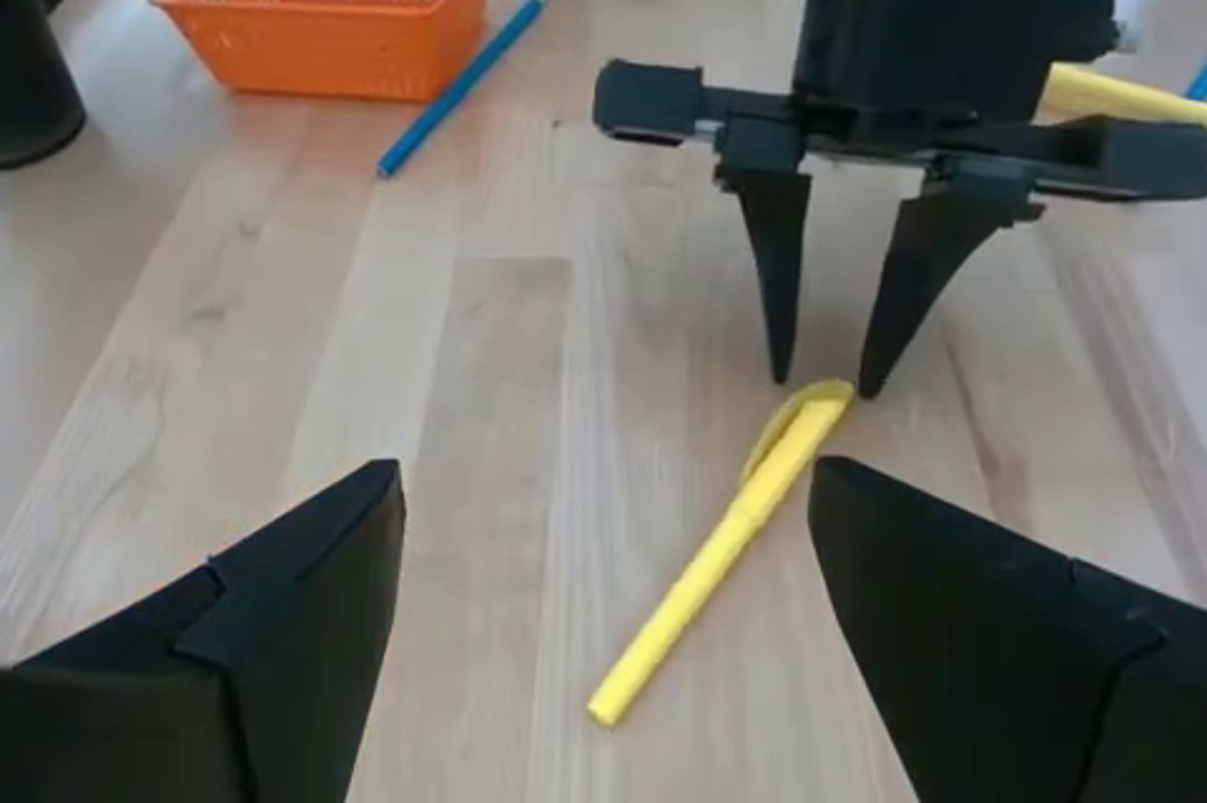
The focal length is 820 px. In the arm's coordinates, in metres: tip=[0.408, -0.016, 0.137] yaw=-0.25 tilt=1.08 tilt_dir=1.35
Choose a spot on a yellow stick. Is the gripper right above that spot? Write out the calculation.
Yellow stick: pixel (799, 425)
Spot straight below the gripper: (614, 785)
Gap right in the picture ≈ 0.068 m
Gap up in the picture ≈ 0.106 m
Picture right, in the arm's axes = (cos(yaw), sin(yaw)) = (cos(-0.25), sin(-0.25)) = (0.969, -0.247)
Picture up, in the arm's axes = (-sin(yaw), cos(yaw)) = (0.247, 0.969)
Move = gap right × picture right + gap up × picture up = 0.068 × (0.969, -0.247) + 0.106 × (0.247, 0.969) = (0.092, 0.086) m
New position = tip + move = (0.408, -0.016) + (0.092, 0.086) = (0.500, 0.070) m
Distance to move = √(0.092² + 0.086²) = 0.126 m
Lined up (within 0.02 m)? 0.126 ≥ 0.02, so no
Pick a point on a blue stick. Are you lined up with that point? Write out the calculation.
Blue stick: pixel (437, 111)
Spot straight below the gripper: (614, 785)
Gap right in the picture ≈ -0.069 m
Gap up in the picture ≈ 0.305 m
Picture right, in the arm's axes = (cos(yaw), sin(yaw)) = (cos(-0.25), sin(-0.25)) = (0.969, -0.247)
Picture up, in the arm's axes = (-sin(yaw), cos(yaw)) = (0.247, 0.969)
Move = gap right × picture right + gap up × picture up = -0.069 × (0.969, -0.247) + 0.305 × (0.247, 0.969) = (0.008, 0.313) m
New position = tip + move = (0.408, -0.016) + (0.008, 0.313) = (0.416, 0.297) m
Distance to move = √(0.008² + 0.313²) = 0.313 m
Lined up (within 0.02 m)? 0.313 ≥ 0.02, so no
